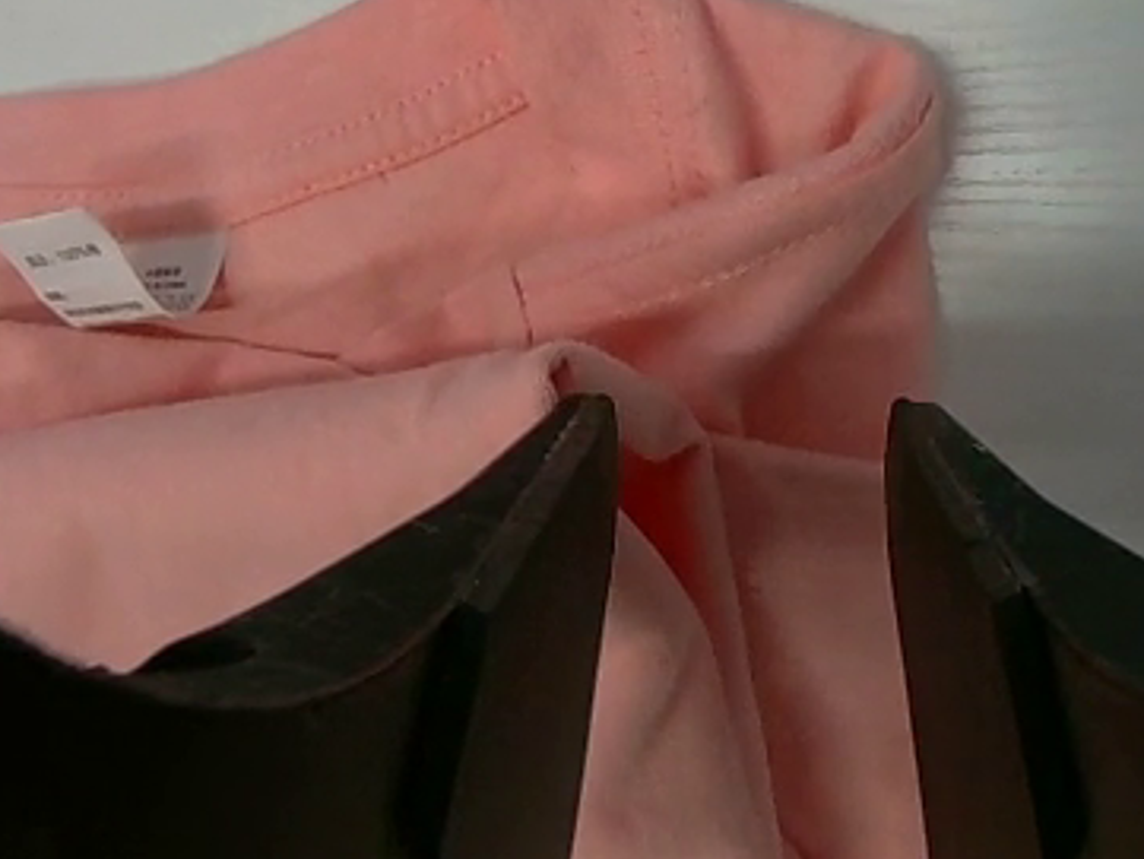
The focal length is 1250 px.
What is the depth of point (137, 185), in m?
0.213
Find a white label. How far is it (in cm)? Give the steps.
Location: (64, 251)
Endpoints: (17, 267), (217, 267)
Apparent size = 217 - 17 = 200 px
True size: about 3.1 cm
Depth = focal length * true size / apparent size = 1250 * 3.1 / 200 = 19.4 cm
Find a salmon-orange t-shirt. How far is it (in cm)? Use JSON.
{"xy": [543, 172], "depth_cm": 19.9}
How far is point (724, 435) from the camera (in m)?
0.171
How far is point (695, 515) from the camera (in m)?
0.162
